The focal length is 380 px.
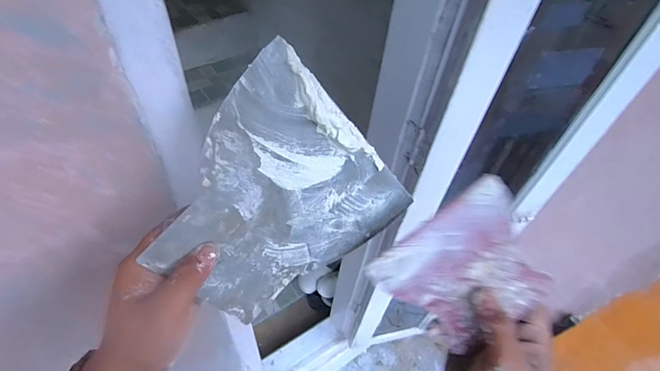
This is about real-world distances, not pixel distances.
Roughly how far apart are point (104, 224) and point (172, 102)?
148 millimetres

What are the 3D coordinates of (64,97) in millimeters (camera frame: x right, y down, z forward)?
(-183, -61, 263)

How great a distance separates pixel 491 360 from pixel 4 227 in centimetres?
39.7

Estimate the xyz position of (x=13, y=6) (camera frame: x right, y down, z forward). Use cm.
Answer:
(-17.6, -9.9, 21.1)

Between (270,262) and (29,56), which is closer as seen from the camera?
(29,56)

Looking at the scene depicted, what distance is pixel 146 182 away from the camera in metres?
0.359

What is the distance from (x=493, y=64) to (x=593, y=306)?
1077 mm

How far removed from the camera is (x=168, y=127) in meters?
0.330

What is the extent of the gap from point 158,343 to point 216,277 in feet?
0.201

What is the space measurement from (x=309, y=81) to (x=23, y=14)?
17.0cm

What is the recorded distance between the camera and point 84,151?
30.1 centimetres

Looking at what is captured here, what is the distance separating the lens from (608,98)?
589 millimetres

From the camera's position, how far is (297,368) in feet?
4.681

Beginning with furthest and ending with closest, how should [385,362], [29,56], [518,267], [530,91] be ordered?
1. [385,362]
2. [530,91]
3. [518,267]
4. [29,56]

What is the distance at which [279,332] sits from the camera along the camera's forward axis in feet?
5.573

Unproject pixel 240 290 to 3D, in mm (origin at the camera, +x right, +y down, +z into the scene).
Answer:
(-76, 89, 323)

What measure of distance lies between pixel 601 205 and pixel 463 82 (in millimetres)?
884

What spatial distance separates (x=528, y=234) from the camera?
4.336 ft

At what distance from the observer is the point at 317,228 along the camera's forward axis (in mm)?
332

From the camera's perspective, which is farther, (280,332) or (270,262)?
(280,332)

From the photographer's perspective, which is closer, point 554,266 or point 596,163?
point 596,163

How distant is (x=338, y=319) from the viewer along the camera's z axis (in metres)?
1.471

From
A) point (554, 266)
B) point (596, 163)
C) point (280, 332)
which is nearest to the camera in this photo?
point (596, 163)
